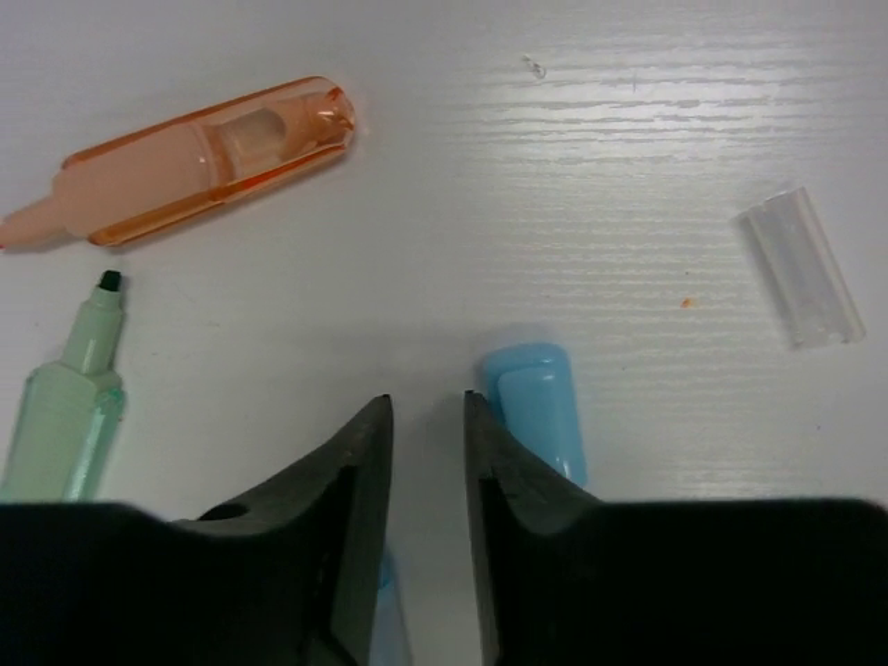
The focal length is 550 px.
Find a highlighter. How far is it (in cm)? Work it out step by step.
Pixel: (121, 190)
Edge pixels: (158, 125), (191, 217)
Size in the image = √((191 − 158)² + (217 − 125)²) = 98 px
True size ≈ 2.5 cm
Depth = focal length × true size ÷ size in the image = 550 × 2.5 ÷ 98 = 14.0 cm
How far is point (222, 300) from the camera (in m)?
0.162
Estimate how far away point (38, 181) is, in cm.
16.3
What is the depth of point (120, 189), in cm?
14.8
